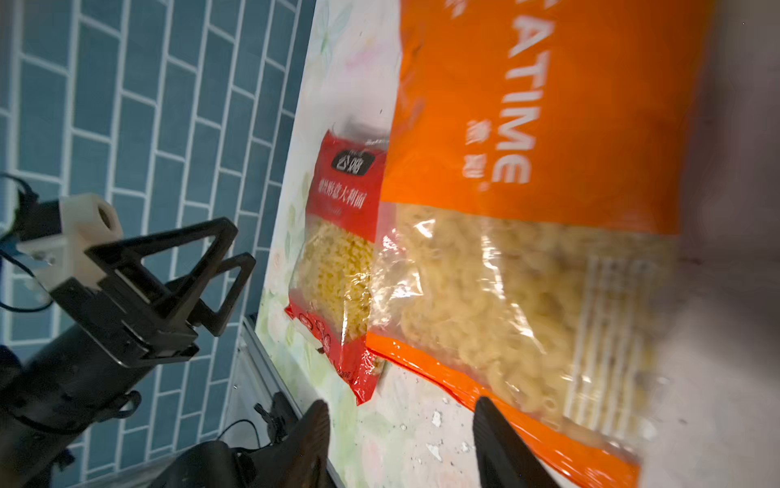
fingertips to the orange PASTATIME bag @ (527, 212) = 0.104 m
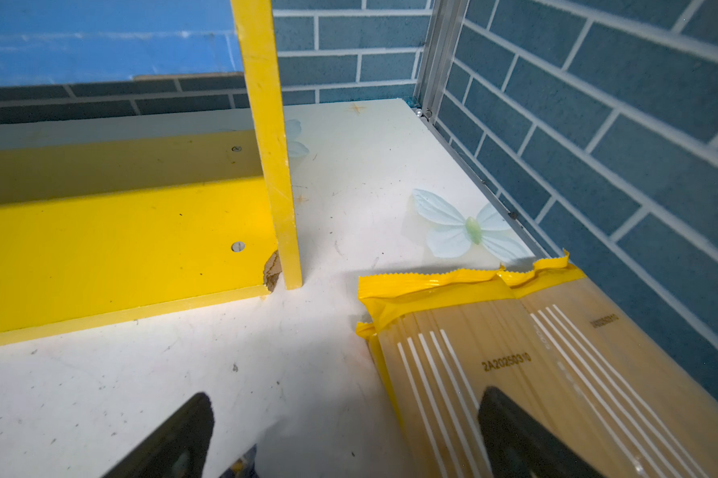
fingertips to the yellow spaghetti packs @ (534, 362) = 0.101 m
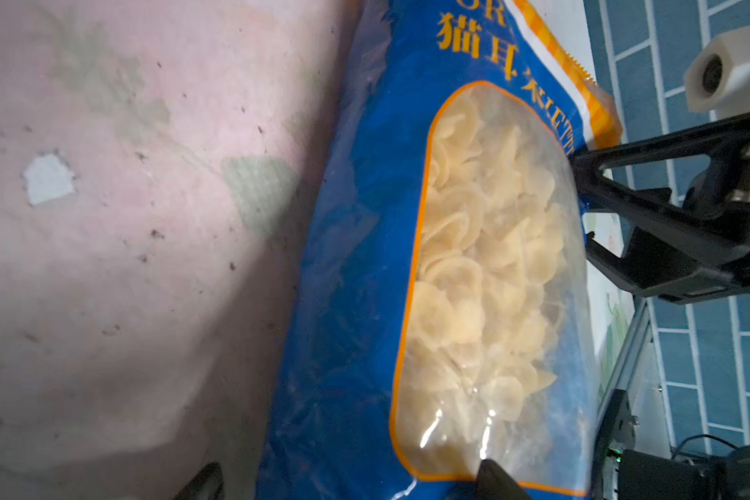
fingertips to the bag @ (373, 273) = 0.055 m
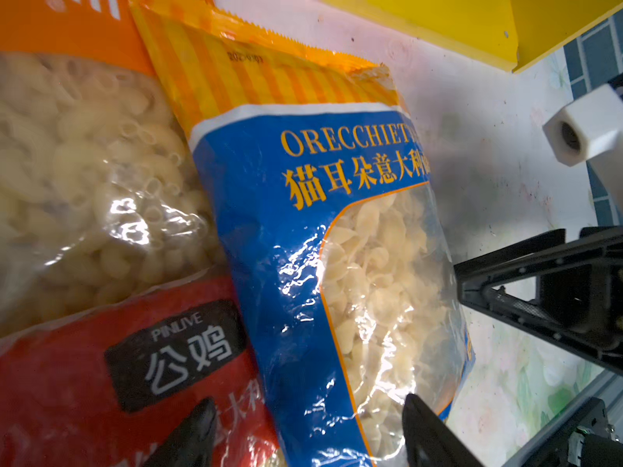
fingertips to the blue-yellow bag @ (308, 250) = 0.054 m
